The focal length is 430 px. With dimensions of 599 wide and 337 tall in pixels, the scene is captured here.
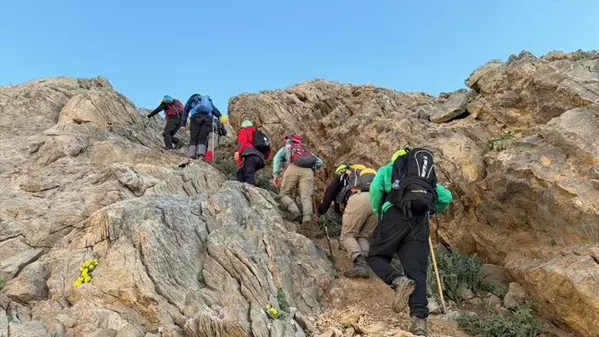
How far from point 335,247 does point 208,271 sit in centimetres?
461

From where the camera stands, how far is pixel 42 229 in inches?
363

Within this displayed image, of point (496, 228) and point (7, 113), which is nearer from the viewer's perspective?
point (496, 228)

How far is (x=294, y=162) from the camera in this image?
1322cm

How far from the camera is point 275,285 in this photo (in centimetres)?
820

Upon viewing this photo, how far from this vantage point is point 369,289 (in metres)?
9.20

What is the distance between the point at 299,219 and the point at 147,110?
45.9 feet

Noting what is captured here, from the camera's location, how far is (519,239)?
10.1 metres

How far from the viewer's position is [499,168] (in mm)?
10594

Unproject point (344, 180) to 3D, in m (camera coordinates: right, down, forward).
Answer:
(1.26, 0.32, 11.95)

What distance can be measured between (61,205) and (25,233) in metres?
1.14

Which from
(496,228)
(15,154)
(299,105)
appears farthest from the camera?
(299,105)

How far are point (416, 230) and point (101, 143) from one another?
10.6 m

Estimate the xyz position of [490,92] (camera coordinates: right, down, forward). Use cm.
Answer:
(623, -249, 1388)

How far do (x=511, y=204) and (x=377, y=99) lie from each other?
8.87 metres

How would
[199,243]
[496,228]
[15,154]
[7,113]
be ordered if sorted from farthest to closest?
[7,113] > [15,154] > [496,228] > [199,243]

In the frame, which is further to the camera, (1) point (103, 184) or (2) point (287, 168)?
(2) point (287, 168)

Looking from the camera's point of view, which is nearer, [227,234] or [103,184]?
[227,234]

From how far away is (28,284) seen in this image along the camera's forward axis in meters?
7.34

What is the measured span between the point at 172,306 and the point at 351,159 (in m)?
9.45

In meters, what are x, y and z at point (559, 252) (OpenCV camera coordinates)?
(5.38, 1.73, 8.80)

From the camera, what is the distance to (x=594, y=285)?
24.4 ft

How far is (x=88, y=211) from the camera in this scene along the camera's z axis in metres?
9.96
